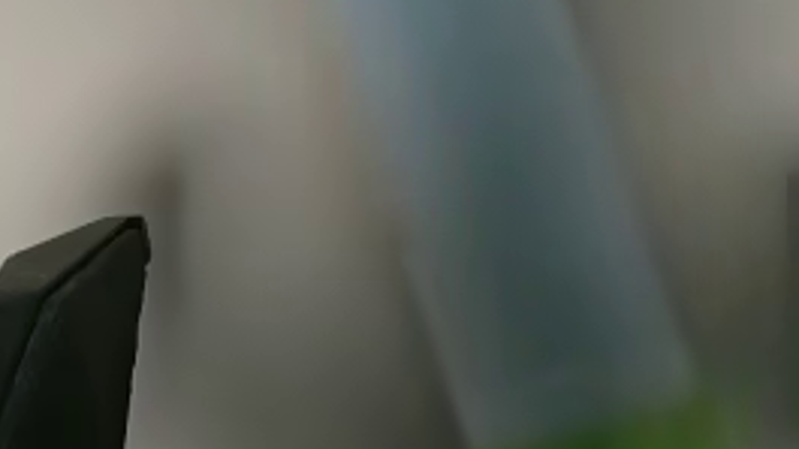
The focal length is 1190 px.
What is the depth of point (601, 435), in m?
0.13
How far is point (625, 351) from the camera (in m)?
0.13
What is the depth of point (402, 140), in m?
0.14
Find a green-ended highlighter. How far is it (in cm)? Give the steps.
Location: (508, 170)
Endpoints: (412, 267), (628, 189)
Span in the image = √((628 - 412)² + (267 - 189)²) = 230 px
Physical span ≈ 2.6 cm
Depth = focal length · physical span / span in the image = 1190 · 2.6 / 230 = 13.5 cm
